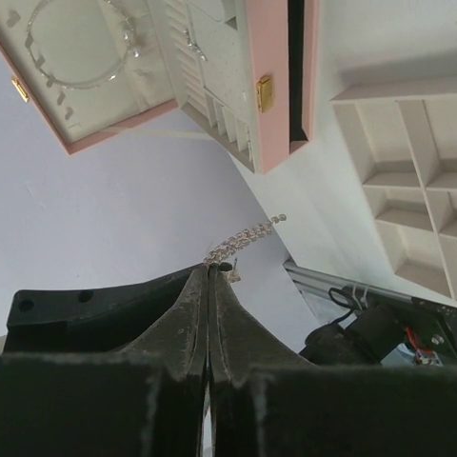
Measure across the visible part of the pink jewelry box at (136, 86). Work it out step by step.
True size ≈ 32.5 cm
Edges: (15, 86), (312, 86)
Size in the image = 312 - 15 = 297 px
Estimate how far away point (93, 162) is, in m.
0.746
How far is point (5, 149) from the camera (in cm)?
70.3
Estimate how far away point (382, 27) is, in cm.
31.4
